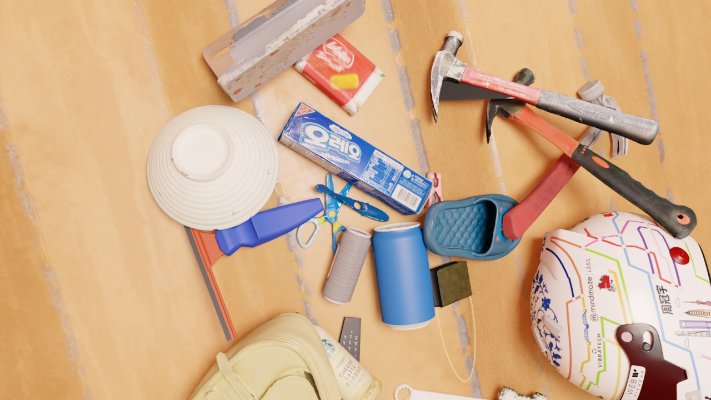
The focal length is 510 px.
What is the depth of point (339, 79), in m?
0.720
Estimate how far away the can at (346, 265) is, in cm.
73.5
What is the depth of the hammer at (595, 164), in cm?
73.9
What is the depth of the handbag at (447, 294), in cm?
77.9
